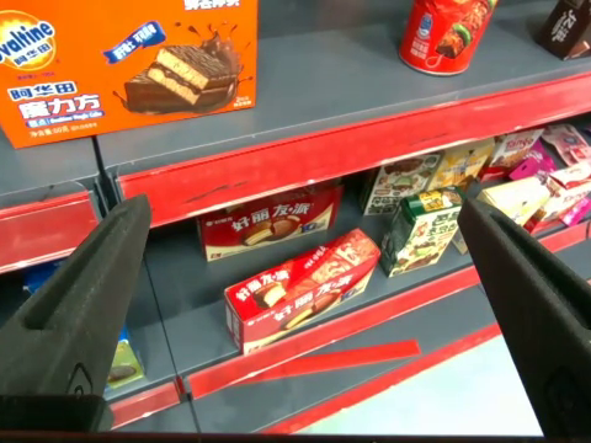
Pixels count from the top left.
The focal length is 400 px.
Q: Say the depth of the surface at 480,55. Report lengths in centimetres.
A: 41.5
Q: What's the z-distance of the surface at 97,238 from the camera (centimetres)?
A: 9.6
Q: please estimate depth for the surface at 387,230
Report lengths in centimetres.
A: 77.7
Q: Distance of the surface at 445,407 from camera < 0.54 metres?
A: no
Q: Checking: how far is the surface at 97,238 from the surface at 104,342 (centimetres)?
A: 2.5
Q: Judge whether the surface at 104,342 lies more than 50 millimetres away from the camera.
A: yes
